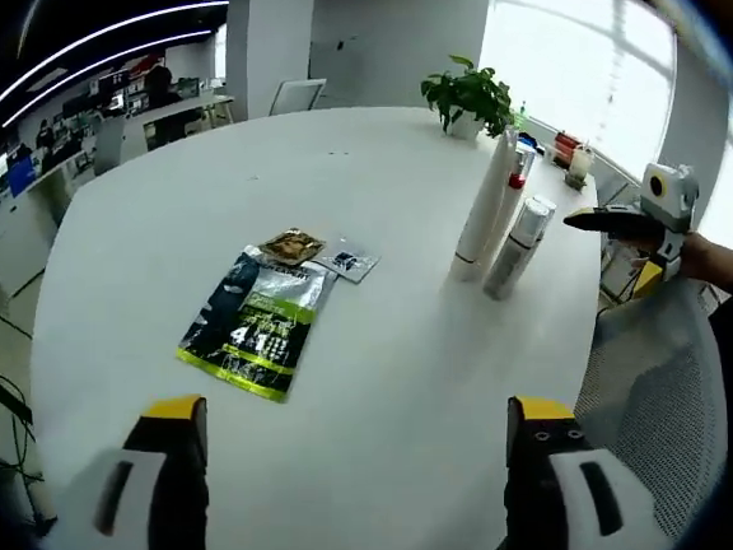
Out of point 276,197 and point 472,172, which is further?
point 472,172

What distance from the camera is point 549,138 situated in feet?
5.583

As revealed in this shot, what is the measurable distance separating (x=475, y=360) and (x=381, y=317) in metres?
0.104

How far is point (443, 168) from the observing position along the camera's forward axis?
1.940 ft

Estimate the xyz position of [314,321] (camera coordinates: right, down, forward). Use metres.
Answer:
(-0.049, 0.044, 0.251)

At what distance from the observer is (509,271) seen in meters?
0.266

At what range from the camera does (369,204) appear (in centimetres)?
42.0

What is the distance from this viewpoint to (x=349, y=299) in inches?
10.82

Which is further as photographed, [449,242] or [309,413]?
[449,242]

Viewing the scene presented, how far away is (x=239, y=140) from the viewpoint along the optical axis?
642mm

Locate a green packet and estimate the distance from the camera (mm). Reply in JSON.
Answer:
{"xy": [256, 322], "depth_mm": 235}

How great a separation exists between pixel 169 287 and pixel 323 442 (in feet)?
0.797

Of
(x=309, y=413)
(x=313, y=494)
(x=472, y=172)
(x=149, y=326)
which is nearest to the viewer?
(x=313, y=494)

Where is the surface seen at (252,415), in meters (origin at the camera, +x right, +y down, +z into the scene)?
(-0.089, 0.111, 0.177)

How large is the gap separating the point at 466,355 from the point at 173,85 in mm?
4025

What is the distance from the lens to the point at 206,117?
7.486 feet

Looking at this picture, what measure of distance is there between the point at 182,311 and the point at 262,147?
521 mm

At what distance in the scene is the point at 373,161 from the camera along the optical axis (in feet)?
1.854
